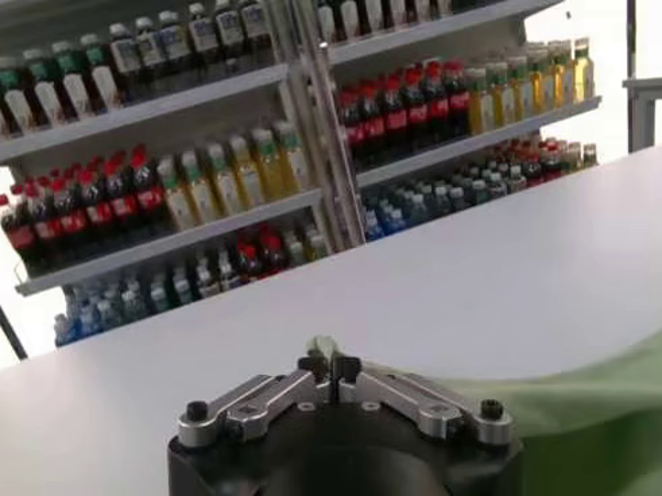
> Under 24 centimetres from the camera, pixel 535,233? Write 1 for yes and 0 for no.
0
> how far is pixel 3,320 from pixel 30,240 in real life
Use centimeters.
21.4
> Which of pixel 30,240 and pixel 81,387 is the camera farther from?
pixel 30,240
